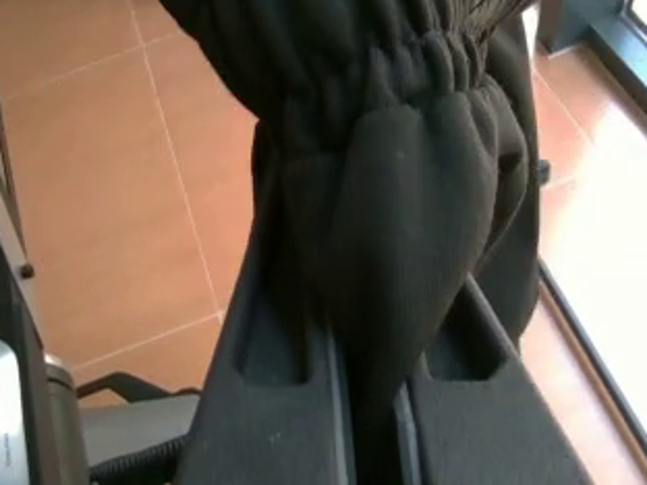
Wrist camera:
Q1. Between the spot at x=83, y=54 and the spot at x=565, y=355, how far is it, in m? Round it.
A1. about 1.4 m

Q2. Could you estimate how far the spot at x=183, y=255 is from the camera, in m? Round it.
A2. about 1.4 m

Q3. Is the spot at x=616, y=380 nearer than 0.6 m to the camera or not? True or false?
A3. false

Q4. Check whether the distance from the camera to the spot at x=83, y=54 is below 0.97 m. True or false?
A4. false

Q5. Tell me: the spot at x=59, y=148 or the spot at x=565, y=355, which is nearer the camera?
A5. the spot at x=565, y=355

